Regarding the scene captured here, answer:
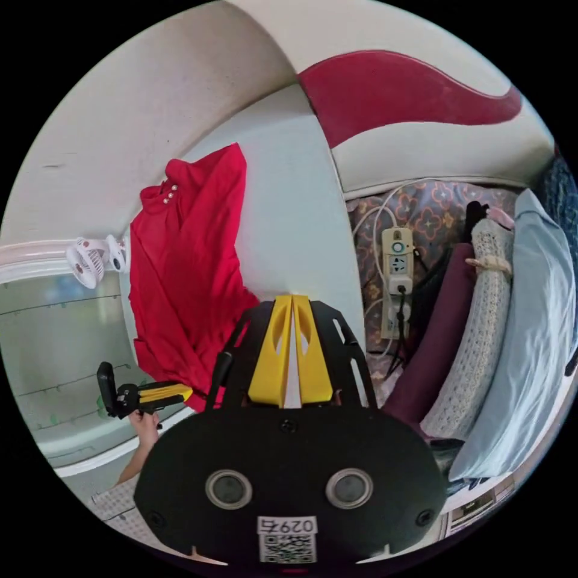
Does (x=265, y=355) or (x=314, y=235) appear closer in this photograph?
(x=265, y=355)

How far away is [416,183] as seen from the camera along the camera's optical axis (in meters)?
0.287

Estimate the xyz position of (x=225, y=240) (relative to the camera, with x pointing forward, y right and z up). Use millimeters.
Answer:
(221, -92, 73)

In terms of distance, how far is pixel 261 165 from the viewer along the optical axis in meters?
0.200

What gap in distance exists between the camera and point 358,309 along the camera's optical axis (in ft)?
0.564

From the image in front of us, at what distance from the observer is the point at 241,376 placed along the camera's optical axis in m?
0.066

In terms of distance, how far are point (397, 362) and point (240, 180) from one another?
497 millimetres

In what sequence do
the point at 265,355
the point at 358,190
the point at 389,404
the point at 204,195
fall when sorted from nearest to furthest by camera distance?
the point at 265,355
the point at 389,404
the point at 204,195
the point at 358,190

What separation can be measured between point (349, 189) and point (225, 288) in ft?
1.242

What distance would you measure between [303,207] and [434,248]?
33.7 cm

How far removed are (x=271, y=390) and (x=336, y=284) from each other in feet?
0.457

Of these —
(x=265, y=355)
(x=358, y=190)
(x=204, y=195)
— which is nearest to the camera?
(x=265, y=355)

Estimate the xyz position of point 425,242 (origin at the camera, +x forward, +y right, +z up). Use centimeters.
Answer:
(31.0, 31.0, 11.6)

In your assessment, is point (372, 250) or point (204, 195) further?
point (372, 250)

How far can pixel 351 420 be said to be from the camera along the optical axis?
0.146 ft

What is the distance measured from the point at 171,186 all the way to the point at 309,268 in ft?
1.193

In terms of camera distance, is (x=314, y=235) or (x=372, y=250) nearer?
(x=314, y=235)

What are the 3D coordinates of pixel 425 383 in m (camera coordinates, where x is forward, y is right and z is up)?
(0.133, 0.146, -0.098)

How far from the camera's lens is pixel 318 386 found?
0.062 meters

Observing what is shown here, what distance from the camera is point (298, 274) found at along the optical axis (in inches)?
7.68

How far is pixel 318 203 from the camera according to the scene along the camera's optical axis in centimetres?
17.7

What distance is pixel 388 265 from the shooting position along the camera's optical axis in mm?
342

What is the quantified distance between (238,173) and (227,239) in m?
0.104
